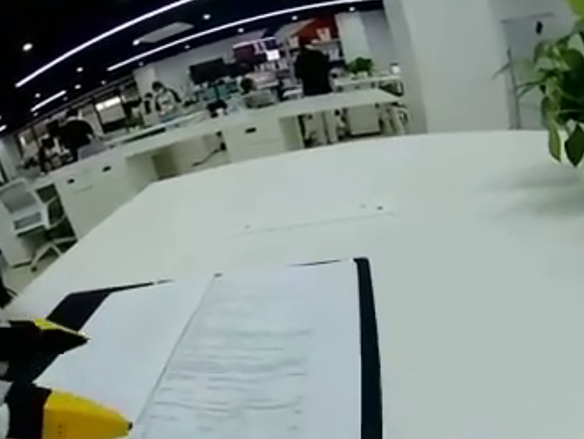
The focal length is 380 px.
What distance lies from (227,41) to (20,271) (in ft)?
16.803

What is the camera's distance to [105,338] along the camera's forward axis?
0.397 metres

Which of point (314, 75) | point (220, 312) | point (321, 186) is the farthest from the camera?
point (314, 75)

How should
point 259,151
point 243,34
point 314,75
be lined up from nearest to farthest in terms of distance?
point 259,151
point 314,75
point 243,34

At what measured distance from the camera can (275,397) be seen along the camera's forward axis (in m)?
0.269

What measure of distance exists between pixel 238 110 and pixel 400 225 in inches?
130.69

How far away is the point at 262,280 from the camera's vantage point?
44.9cm

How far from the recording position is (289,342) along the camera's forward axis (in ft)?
1.085

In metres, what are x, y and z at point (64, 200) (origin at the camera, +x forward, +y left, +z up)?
(2.652, 1.824, 0.220)

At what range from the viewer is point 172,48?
5.992 meters

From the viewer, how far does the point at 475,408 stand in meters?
0.233

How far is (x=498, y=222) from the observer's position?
19.72 inches

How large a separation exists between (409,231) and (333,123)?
4586 mm

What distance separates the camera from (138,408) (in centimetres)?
27.6

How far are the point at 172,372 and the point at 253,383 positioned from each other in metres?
0.086

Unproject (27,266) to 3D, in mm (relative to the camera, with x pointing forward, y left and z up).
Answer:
(2894, 2493, -355)

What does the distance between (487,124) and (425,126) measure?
0.538 metres

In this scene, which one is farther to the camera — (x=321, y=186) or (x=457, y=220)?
(x=321, y=186)

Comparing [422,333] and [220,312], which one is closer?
[422,333]

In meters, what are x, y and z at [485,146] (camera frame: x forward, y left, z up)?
(0.910, -0.529, 0.218)

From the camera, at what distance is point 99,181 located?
2.580 meters

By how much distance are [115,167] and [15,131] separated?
4.013 meters

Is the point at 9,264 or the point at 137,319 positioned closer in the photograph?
the point at 137,319
